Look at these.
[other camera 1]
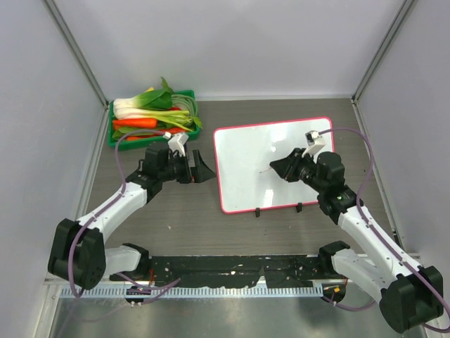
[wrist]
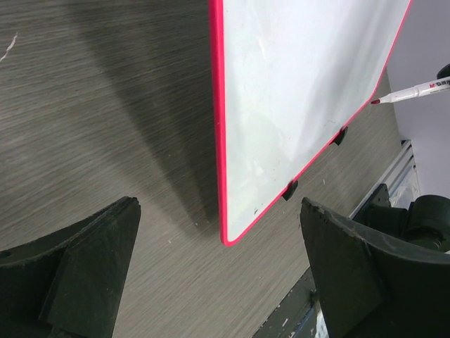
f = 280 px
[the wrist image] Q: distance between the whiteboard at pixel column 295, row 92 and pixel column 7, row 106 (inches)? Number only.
8.7
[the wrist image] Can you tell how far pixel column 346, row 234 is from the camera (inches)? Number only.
3.8
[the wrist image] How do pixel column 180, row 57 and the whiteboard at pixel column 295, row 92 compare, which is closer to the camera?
whiteboard at pixel column 295, row 92
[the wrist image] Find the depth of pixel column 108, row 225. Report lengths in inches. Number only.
4.2
